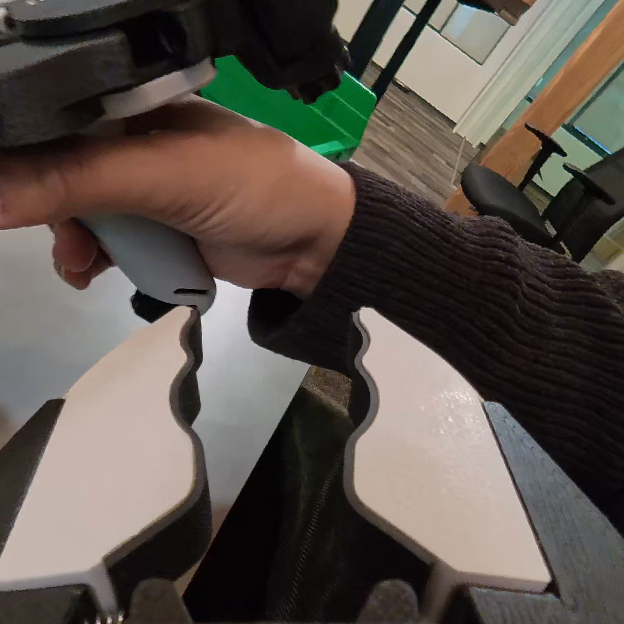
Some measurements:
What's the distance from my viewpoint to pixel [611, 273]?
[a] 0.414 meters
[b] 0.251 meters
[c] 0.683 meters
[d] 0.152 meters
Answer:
[b]
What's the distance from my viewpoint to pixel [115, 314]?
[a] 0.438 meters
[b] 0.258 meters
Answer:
[b]
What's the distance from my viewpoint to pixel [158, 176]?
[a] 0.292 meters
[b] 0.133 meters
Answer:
[b]
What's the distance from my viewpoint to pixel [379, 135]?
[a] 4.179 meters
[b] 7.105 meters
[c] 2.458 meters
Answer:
[a]
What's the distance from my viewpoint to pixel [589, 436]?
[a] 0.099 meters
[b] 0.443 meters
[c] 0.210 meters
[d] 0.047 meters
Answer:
[c]
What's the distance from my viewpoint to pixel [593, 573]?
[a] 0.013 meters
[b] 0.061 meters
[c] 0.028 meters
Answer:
[b]
